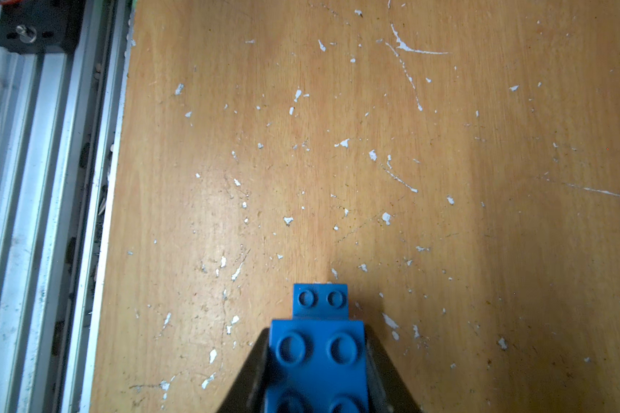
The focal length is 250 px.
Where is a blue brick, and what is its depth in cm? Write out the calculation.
Position in the image: (317, 381)
Opposite edges: (269, 352), (364, 352)
Apparent size = 364 − 269 = 95 px
Physical size ≈ 2.9 cm
Distance from the camera = focal length × physical size / apparent size = 250 × 2.9 / 95 = 7.6 cm
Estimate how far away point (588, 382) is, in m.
0.17
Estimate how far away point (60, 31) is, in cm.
22.7
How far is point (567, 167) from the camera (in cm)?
19.0
